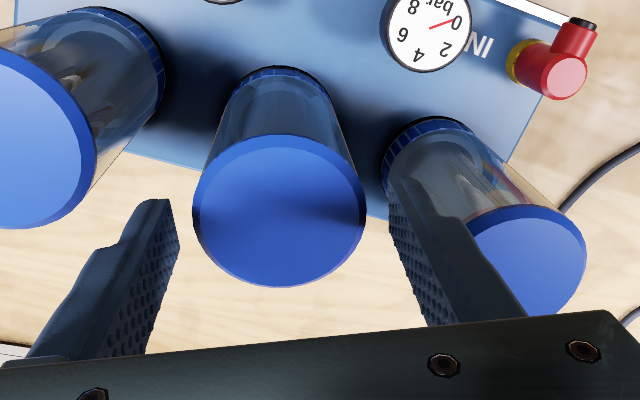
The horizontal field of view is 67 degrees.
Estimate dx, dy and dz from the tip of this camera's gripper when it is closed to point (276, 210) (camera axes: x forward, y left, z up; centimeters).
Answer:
(-0.6, 0.2, 0.1)

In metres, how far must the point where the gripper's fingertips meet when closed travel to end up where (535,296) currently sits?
0.102

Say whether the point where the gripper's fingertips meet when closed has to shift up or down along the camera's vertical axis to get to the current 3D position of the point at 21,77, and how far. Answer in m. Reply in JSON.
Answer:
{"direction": "up", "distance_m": 0.039}

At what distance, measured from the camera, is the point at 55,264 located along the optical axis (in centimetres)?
32.9

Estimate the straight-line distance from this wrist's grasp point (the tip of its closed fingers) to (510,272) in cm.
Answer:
8.7

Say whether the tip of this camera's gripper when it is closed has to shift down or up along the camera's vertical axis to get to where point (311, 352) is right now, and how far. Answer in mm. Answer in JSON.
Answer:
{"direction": "down", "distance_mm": 19}

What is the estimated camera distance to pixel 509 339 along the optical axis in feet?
0.241

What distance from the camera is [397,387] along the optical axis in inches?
2.62

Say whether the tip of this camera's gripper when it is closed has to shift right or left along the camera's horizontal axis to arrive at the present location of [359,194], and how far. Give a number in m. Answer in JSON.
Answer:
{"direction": "right", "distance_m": 0.026}

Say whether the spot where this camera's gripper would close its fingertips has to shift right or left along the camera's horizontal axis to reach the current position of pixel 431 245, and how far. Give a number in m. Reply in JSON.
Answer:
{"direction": "right", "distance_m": 0.041}

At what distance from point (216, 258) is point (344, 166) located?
0.177 ft

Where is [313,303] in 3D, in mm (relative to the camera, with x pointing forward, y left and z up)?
(361, 5, -78)

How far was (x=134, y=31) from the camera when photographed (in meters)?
0.216

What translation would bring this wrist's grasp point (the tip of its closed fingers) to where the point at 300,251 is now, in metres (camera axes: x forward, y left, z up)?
(0.002, -0.006, -0.013)

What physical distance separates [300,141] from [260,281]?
2.10 inches

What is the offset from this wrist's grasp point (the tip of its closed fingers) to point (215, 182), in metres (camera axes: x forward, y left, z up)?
(-0.012, 0.020, 0.010)

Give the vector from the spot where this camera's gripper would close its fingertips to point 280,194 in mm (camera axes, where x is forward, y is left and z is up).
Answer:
(-8, 0, 7)

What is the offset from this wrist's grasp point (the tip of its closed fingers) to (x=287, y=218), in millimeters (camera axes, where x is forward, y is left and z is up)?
(-4, -2, -1)

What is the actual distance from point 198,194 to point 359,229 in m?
0.055

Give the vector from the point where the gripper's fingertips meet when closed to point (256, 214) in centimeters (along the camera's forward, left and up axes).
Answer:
(-0.5, 0.8, 0.0)
